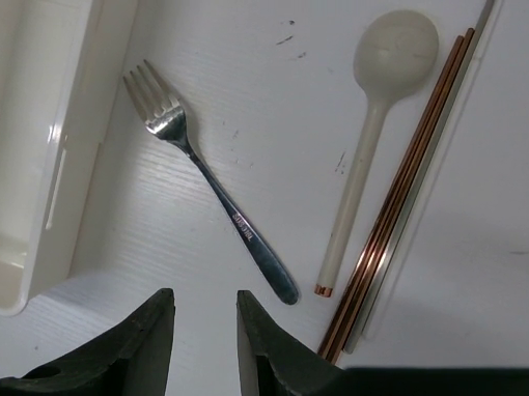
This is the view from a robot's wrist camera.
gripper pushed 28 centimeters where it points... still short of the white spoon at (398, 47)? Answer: no
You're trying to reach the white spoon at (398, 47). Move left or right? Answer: right
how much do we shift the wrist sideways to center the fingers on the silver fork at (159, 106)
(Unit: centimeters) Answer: left: 3.6
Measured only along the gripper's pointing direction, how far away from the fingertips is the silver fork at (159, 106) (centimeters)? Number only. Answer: 16.3
